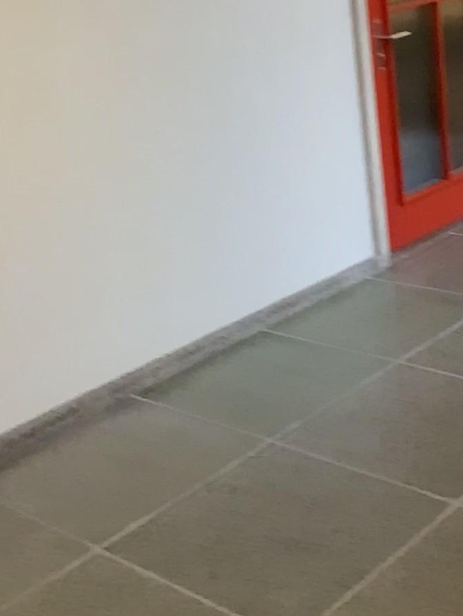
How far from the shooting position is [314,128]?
4409 mm

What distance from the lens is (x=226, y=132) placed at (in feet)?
13.3

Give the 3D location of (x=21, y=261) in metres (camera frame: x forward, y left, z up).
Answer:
(3.52, 0.67, 0.15)

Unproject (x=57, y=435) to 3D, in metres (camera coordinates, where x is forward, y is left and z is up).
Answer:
(3.66, 0.57, -0.41)

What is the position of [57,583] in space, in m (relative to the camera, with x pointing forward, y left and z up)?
(2.81, 0.43, -0.69)

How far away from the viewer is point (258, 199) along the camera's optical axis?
167 inches

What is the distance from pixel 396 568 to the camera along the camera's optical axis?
2.68m

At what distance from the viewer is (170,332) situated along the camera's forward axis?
13.2ft

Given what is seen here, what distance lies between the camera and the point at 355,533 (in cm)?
285

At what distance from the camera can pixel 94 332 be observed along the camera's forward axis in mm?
3783

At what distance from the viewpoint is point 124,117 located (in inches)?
146

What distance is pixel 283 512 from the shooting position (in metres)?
3.01
